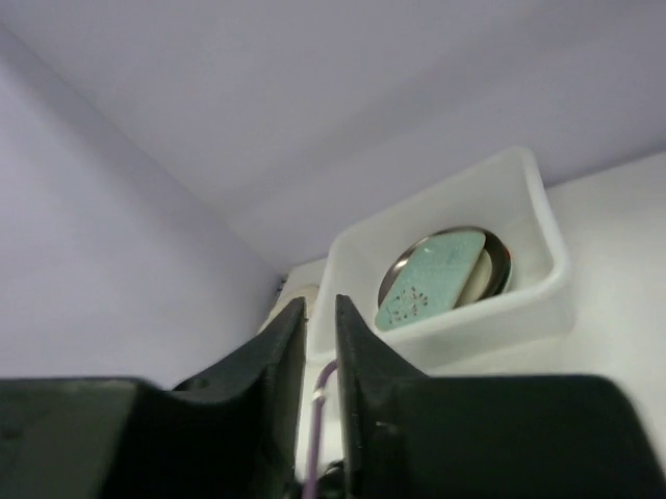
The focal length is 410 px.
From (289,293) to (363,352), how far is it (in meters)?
0.942

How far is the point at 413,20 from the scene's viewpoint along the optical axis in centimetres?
59.3

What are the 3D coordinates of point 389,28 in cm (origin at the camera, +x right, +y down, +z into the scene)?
(8.2, -33.6, 61.2)

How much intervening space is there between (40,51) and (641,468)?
1.125 meters

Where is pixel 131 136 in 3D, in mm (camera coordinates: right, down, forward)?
(-475, -271, 953)

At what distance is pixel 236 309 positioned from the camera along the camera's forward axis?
1.057 meters

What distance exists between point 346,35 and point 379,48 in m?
0.056

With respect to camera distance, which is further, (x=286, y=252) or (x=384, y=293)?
(x=286, y=252)

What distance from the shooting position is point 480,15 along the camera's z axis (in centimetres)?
56.3

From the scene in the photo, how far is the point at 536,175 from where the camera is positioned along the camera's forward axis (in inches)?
22.07

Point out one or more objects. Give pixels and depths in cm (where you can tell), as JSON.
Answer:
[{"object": "mint plate", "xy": [433, 281], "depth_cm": 64.9}, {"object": "bin", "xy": [467, 313], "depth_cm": 47.4}, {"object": "metal plate", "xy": [500, 254], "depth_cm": 60.7}, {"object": "purple cable", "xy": [315, 416]}]

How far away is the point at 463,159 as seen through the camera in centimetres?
73.1

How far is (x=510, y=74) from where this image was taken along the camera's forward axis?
0.605 meters

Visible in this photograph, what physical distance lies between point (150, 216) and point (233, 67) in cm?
40.3

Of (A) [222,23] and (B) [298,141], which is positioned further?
(B) [298,141]

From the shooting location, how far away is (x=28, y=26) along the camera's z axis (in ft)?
2.657

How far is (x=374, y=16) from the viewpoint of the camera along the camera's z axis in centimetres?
60.6

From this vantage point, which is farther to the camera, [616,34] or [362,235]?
[362,235]
